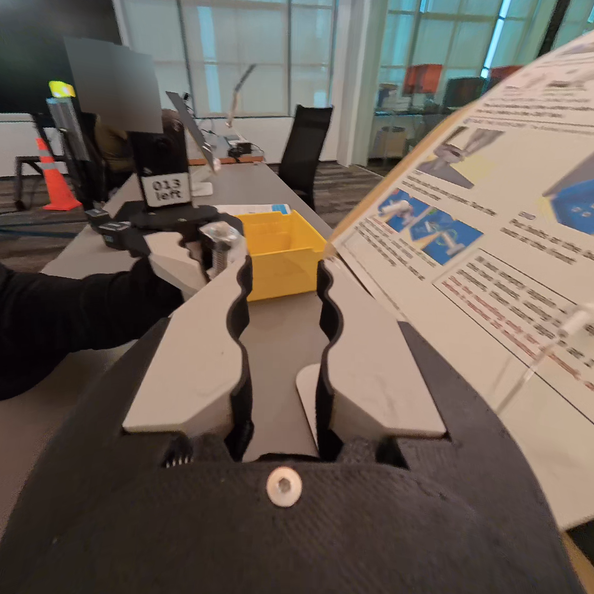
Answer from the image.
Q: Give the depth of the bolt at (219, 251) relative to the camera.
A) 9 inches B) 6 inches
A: B
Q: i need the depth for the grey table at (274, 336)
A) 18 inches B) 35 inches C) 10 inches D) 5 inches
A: A
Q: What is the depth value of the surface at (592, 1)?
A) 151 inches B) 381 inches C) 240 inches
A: A
